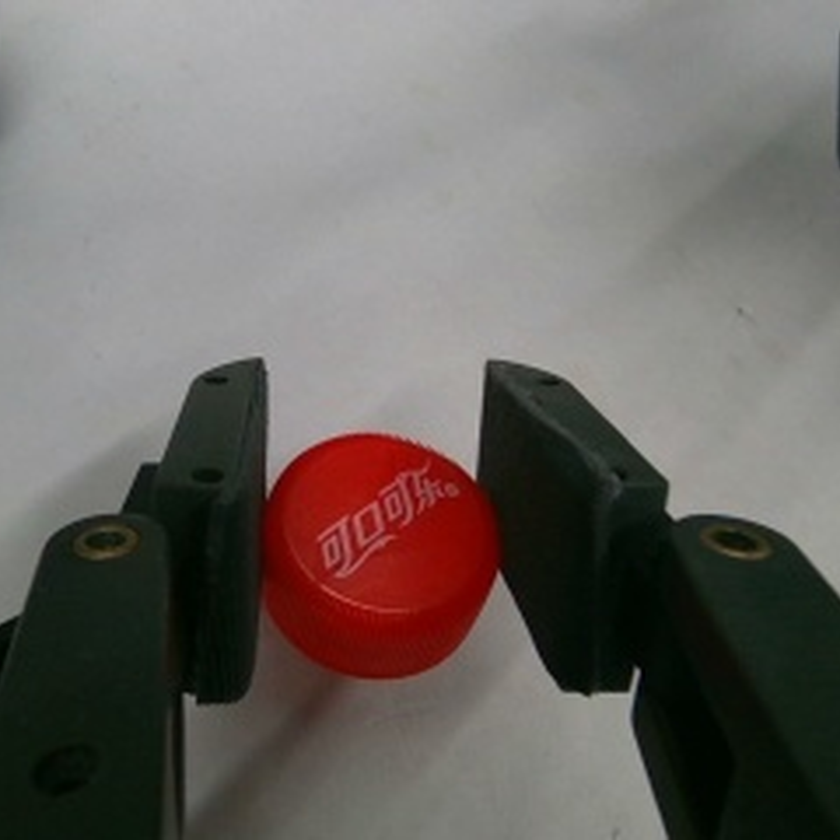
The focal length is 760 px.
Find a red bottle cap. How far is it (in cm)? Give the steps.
Position in the image: (379, 558)
Opposite edges: (381, 435), (381, 677)
Size in the image = 677 - 435 = 242 px
True size ~ 2.9 cm
Distance = focal length * true size / size in the image = 760 * 2.9 / 242 = 9.1 cm
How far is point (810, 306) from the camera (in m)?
0.169
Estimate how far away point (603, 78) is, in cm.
19.0
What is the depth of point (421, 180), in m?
0.161
